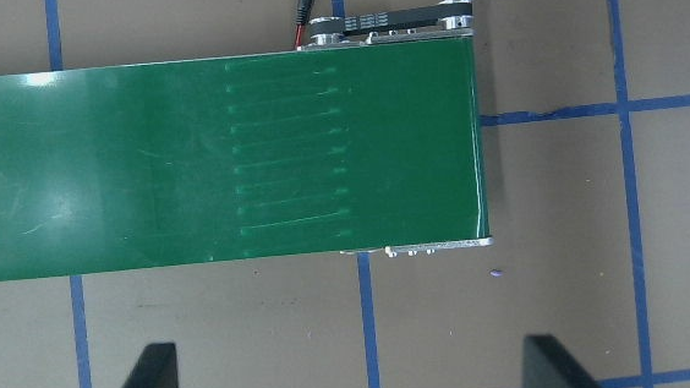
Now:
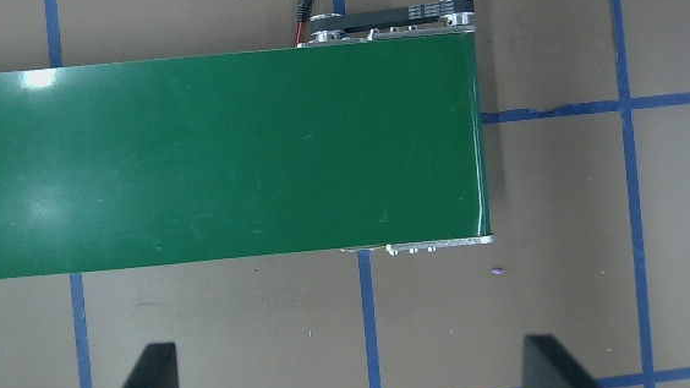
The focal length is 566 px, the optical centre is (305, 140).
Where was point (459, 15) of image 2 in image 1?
[457, 18]
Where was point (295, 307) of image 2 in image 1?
[294, 310]
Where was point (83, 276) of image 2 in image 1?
[83, 278]
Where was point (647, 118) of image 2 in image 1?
[646, 120]
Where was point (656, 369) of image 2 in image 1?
[654, 370]
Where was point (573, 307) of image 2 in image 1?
[572, 309]
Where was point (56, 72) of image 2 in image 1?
[56, 75]
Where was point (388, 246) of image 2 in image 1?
[387, 248]
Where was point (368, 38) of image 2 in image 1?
[368, 41]
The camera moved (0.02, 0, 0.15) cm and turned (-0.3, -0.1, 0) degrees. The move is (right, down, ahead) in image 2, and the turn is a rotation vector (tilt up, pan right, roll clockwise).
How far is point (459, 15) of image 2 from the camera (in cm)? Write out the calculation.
In image 1: (457, 18)
Lens distortion: small
With the camera's turn undone = (457, 18) rotated by (0.3, 0.1, 0) degrees = (458, 15)
Shift in x = 458 - 459 = -1 px, too small to triangulate
Depth ≈ 42.0 cm
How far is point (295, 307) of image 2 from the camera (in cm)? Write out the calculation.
In image 1: (294, 310)
Lens distortion: small
With the camera's turn undone = (294, 310) rotated by (0.3, 0.1, 0) degrees = (295, 307)
Shift in x = 295 - 295 = 0 px, too small to triangulate
Depth ≈ 48.5 cm
